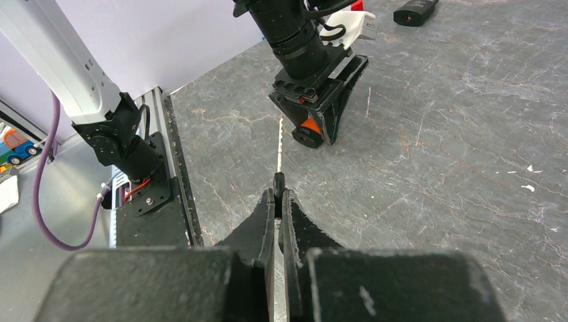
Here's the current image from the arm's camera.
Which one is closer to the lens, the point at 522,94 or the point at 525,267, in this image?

point at 525,267

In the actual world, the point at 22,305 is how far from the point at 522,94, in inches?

29.8

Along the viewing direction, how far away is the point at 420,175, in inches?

13.5

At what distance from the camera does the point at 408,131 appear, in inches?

15.3

